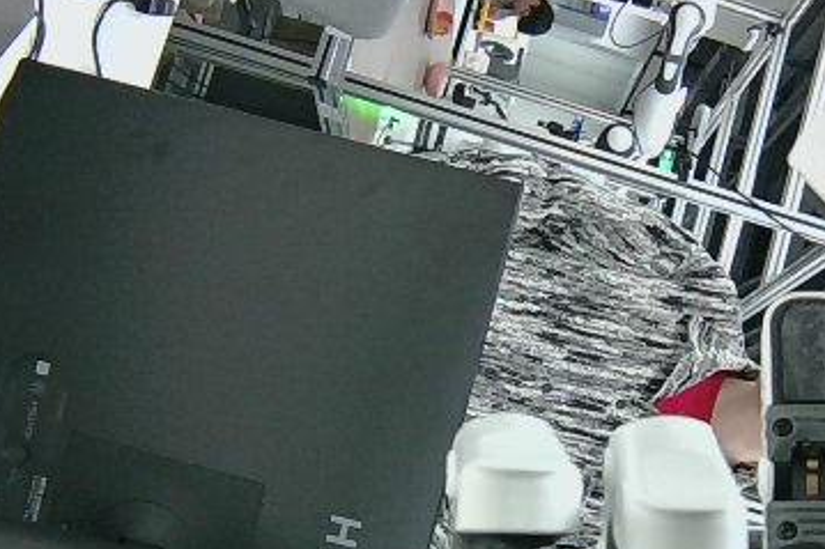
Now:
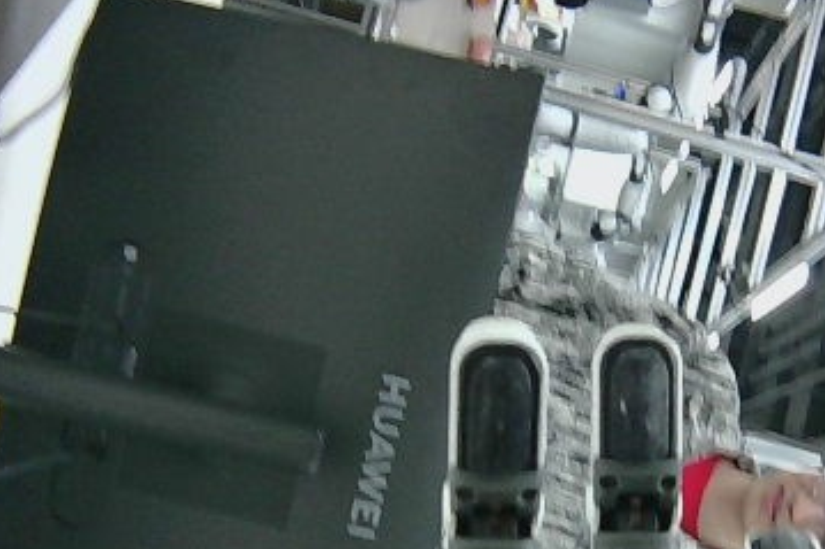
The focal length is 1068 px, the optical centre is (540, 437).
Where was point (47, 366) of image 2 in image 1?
out of view
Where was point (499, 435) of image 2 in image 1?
moved
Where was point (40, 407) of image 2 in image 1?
out of view
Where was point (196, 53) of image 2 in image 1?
[123, 144]
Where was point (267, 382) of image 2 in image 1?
[198, 520]
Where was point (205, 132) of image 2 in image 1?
[132, 233]
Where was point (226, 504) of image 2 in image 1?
out of view
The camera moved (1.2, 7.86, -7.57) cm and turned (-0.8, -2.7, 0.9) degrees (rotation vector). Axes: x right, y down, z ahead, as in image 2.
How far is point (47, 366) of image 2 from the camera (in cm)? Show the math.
Same point in image 1: out of view, so can't triangulate
Depth: about 62.1 cm
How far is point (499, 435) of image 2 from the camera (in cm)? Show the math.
Same point in image 1: it moved, so can't triangulate
Depth: about 20.1 cm
